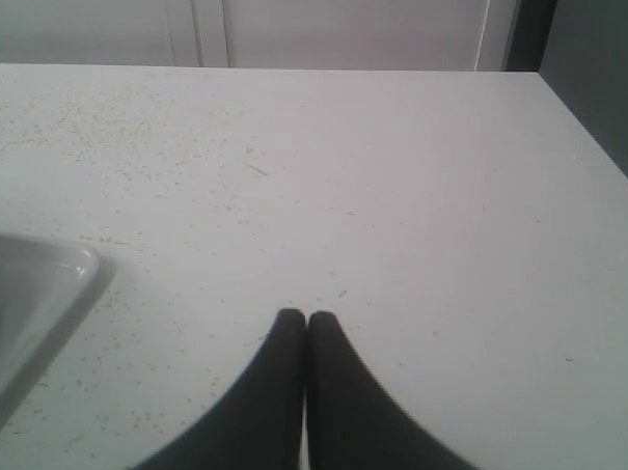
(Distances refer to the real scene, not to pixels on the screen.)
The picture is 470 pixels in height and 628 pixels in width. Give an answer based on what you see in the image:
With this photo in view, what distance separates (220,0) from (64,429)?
0.610 meters

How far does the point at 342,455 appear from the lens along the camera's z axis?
0.215ft

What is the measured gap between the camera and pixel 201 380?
30.1 centimetres

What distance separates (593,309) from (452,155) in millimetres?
206

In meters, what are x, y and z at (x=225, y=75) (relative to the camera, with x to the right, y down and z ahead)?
(-0.116, -0.210, 0.663)

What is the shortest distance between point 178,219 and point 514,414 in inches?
11.04

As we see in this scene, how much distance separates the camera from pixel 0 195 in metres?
0.449

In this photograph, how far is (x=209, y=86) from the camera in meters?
0.636

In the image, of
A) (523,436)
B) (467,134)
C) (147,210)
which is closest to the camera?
(523,436)

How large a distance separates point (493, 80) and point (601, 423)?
471mm

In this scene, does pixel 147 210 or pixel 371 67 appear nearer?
pixel 147 210

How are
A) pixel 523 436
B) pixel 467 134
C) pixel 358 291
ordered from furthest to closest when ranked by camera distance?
pixel 467 134 → pixel 358 291 → pixel 523 436

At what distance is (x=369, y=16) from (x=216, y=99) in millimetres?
266

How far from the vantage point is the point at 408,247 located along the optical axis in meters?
0.390

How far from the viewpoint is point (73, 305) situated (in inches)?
13.59

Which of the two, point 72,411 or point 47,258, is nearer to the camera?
point 72,411

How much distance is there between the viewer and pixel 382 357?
0.312 meters

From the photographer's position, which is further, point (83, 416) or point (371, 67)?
point (371, 67)

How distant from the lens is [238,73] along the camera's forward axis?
66.8 centimetres

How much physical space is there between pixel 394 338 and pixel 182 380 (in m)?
0.130

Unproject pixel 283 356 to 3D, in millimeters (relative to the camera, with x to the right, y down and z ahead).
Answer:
(-5, 22, 94)

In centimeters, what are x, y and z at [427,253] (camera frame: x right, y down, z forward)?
(8.4, 1.4, 38.4)

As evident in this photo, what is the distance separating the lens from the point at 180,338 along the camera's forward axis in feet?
1.065
